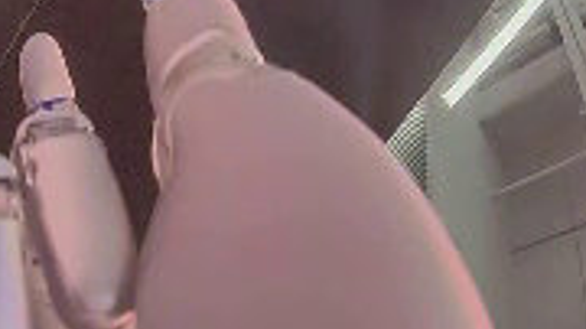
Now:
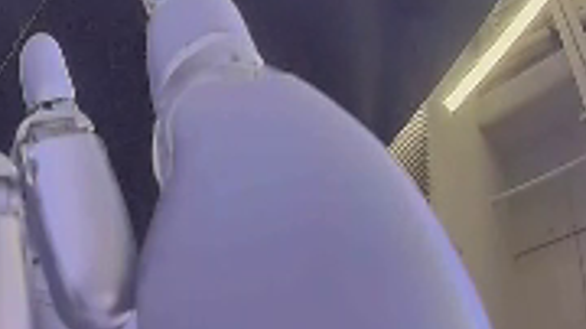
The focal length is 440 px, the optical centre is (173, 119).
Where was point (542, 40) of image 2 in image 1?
[541, 36]
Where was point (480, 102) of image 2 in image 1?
[479, 97]
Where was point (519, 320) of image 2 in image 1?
[517, 316]
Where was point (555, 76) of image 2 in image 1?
[554, 72]
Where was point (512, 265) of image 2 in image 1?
[511, 261]
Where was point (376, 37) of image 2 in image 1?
[374, 32]
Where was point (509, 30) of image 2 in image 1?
[509, 26]
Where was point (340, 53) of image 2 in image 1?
[338, 48]
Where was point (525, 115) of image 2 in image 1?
[525, 111]
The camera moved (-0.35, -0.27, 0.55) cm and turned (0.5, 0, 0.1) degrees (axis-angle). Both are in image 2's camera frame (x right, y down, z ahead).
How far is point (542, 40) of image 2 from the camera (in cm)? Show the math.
Match in image 1: (541, 36)
Lens distortion: too large to triangulate
Estimated depth ≈ 226.2 cm
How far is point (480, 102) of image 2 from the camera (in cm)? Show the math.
Match in image 1: (479, 97)
Lens distortion: too large to triangulate
Estimated depth ≈ 251.4 cm
